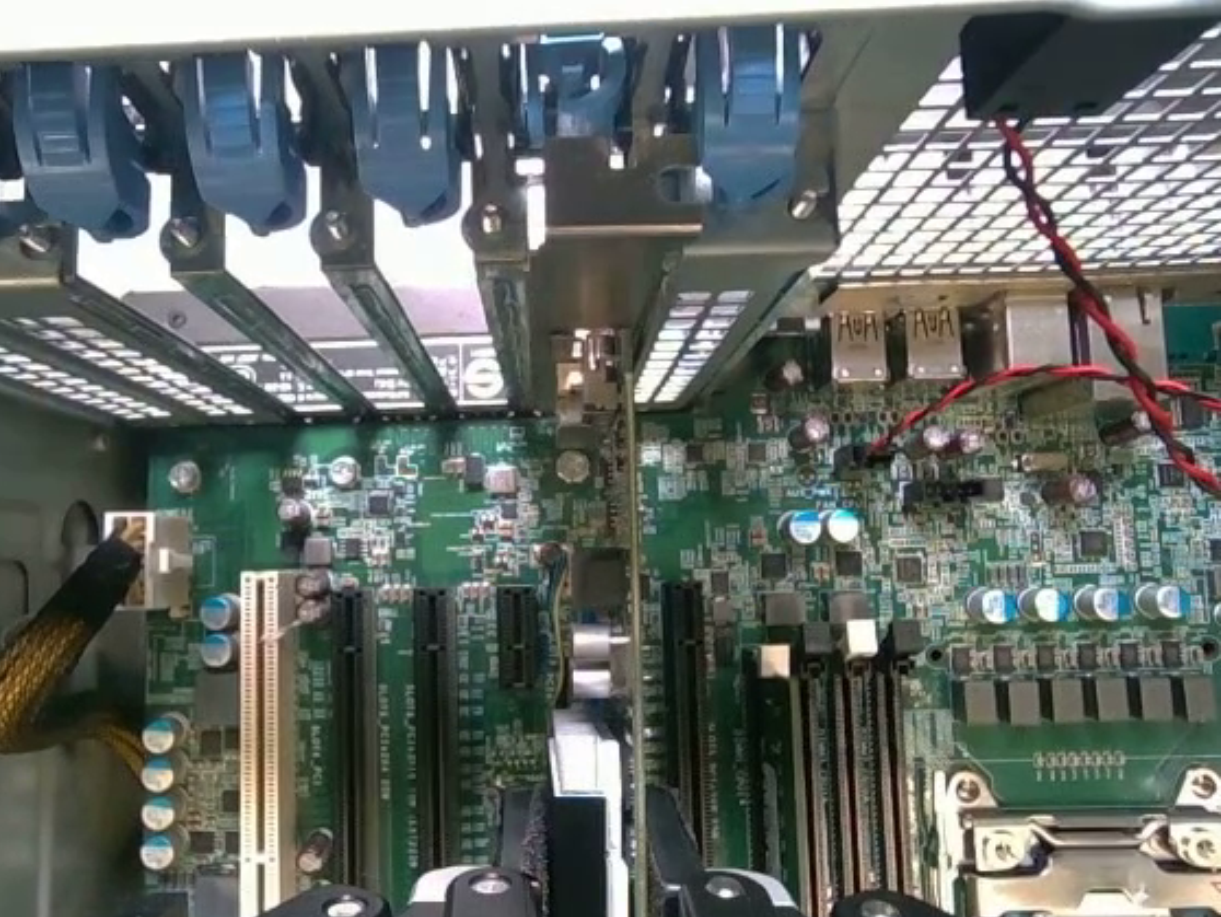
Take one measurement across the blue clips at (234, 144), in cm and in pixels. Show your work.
Physical size ≈ 1.2 cm
Edges: (190, 153), (294, 133)
Size in the image = √((294 − 190)² + (153 − 133)²) = 106 px
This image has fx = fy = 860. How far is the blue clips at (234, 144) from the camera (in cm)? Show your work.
Distance = focal length × physical size / size in the image = 860 × 1.2 / 106 = 9.7 cm
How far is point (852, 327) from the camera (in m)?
0.203
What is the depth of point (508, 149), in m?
0.111
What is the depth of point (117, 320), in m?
0.136
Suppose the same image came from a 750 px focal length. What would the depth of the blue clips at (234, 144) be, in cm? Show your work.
Distance = focal length × physical size / size in the image = 750 × 1.2 / 106 = 8.5 cm
